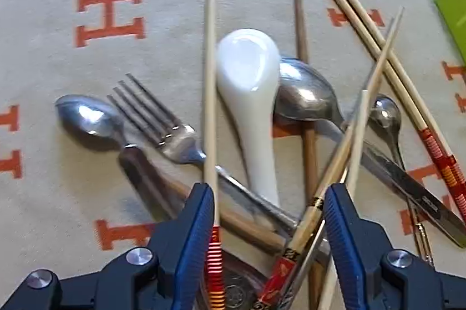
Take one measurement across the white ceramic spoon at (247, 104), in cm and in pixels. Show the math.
True size ≈ 8.8 cm
Edges: (247, 176), (248, 28)
Apparent size = sqrt((248 - 247)^2 + (176 - 28)^2) = 148 px
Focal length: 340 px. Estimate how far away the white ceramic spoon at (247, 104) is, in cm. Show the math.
Distance from the camera = focal length * true size / apparent size = 340 * 8.8 / 148 = 20.2 cm
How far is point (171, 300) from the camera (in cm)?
6.7
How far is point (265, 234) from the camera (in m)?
0.169
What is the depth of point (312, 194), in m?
0.185
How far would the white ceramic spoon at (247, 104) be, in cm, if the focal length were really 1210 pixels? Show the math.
Distance from the camera = focal length * true size / apparent size = 1210 * 8.8 / 148 = 71.9 cm
